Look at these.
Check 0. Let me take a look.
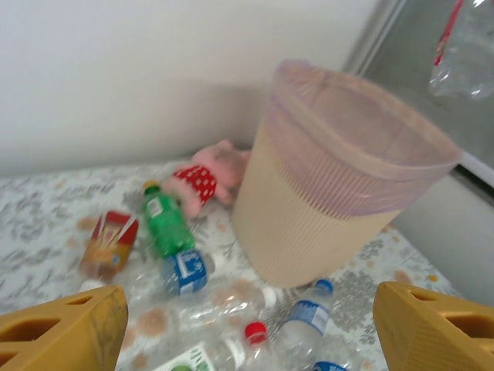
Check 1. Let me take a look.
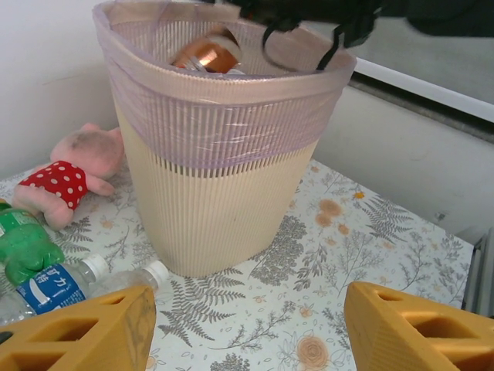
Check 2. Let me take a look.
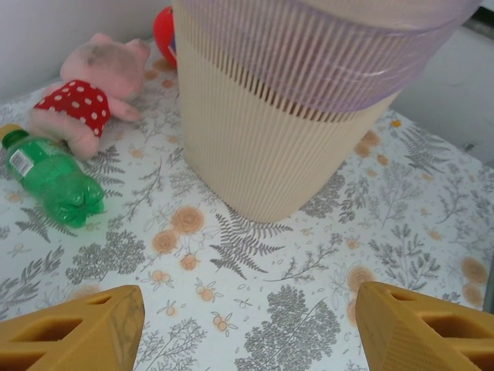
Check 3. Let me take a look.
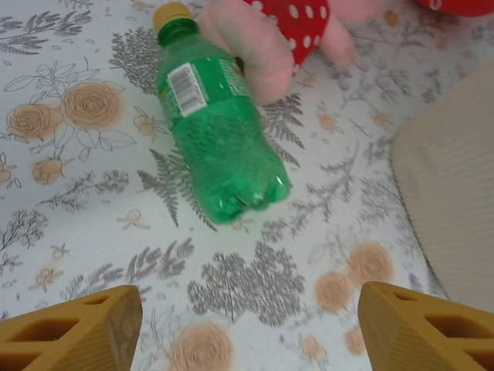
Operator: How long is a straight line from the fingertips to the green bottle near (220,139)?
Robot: 11.3 cm
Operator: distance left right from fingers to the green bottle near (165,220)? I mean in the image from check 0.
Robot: left by 13.0 cm
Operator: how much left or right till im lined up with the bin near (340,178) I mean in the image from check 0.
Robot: right by 10.5 cm
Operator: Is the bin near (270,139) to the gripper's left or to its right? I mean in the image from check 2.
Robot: right
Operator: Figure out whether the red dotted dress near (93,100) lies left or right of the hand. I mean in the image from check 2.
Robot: left
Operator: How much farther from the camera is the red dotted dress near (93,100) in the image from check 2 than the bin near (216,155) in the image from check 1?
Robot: 12.6 cm
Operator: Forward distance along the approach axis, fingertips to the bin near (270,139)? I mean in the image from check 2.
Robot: 19.7 cm
